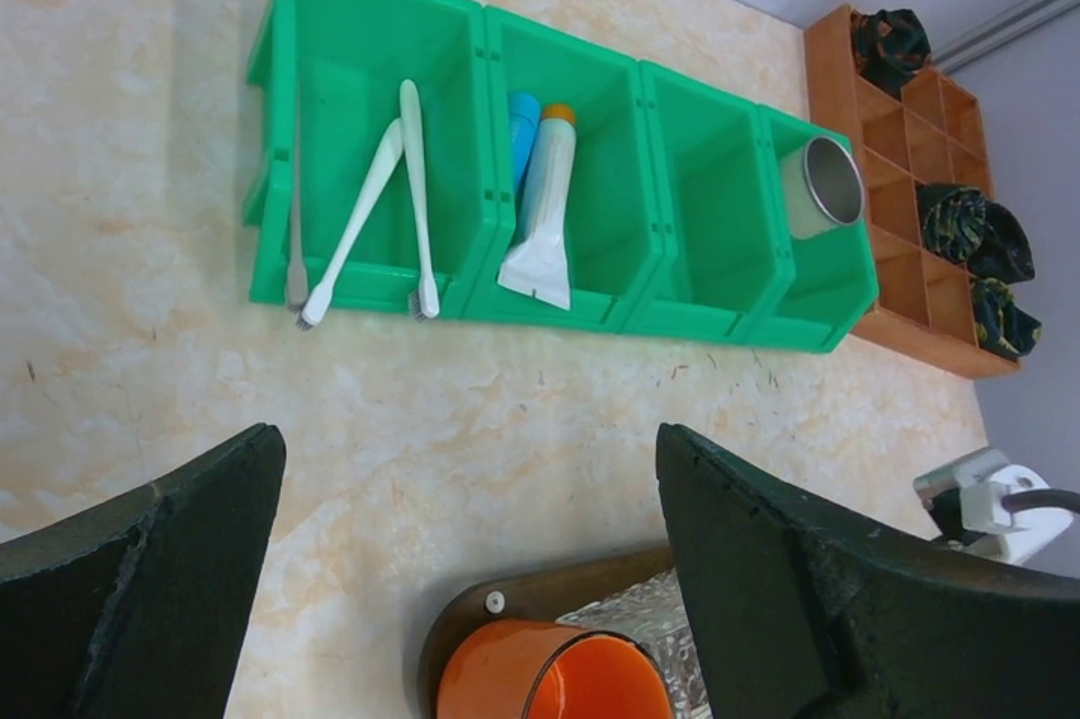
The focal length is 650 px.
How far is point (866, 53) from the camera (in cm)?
66.6
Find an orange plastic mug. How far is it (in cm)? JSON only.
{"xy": [569, 680], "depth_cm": 34.5}
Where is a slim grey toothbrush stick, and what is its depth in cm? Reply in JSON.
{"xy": [296, 178], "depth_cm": 31.3}
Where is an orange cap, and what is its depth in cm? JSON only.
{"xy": [557, 113], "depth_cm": 45.7}
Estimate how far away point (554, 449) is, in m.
0.435
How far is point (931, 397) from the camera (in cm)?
68.2
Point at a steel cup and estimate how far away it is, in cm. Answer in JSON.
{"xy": [825, 183], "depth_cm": 52.2}
